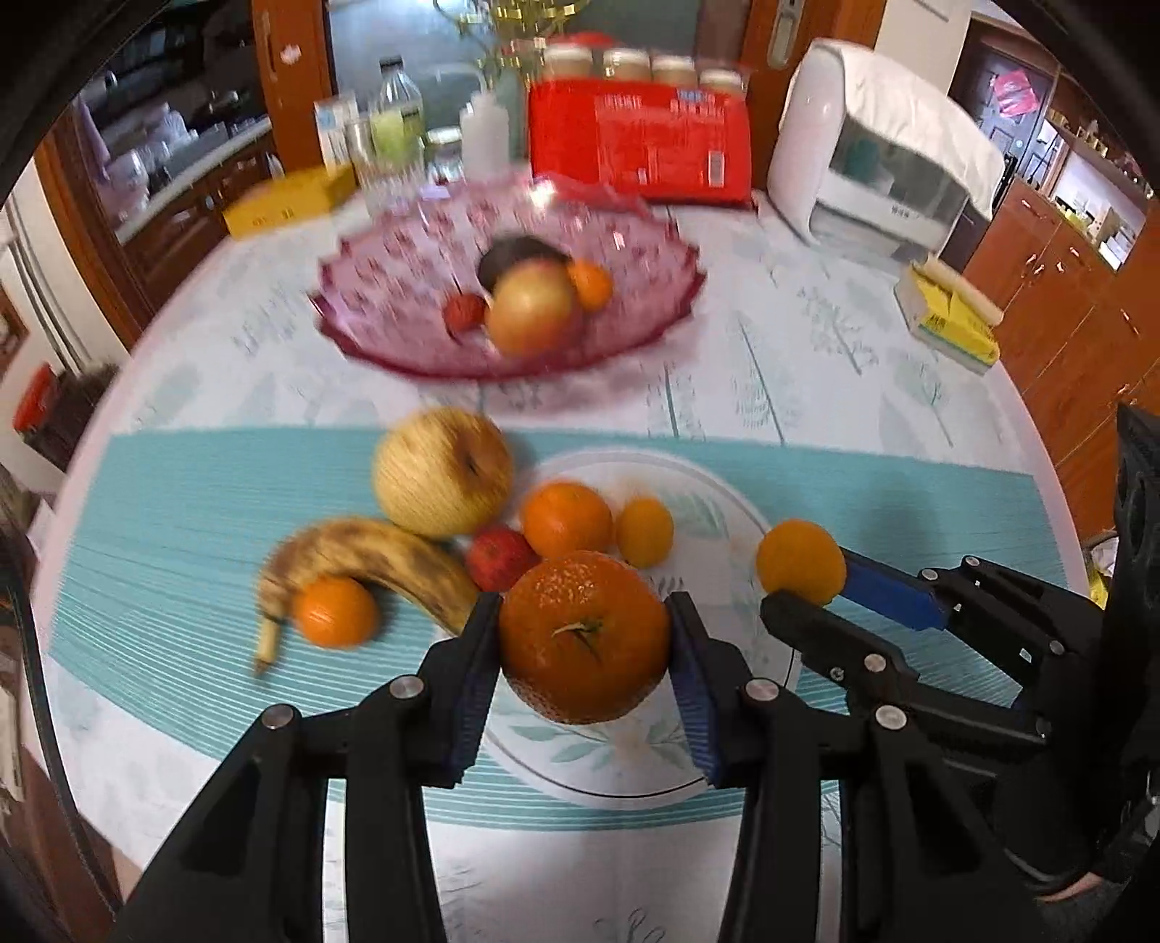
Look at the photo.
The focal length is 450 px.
nearest to cam (the small red apple located at x=500, y=558|the large rough-skinned deep-orange mandarin located at x=583, y=637) - the large rough-skinned deep-orange mandarin
farther from camera (the desk located at x=797, y=341 vs the brown-spotted banana located at x=362, y=562) - the desk
the white leaf-patterned plate located at x=714, y=511 camera depth - 26.1 cm
the yellow-green apple located at x=442, y=479 grasp width - 7.2 cm
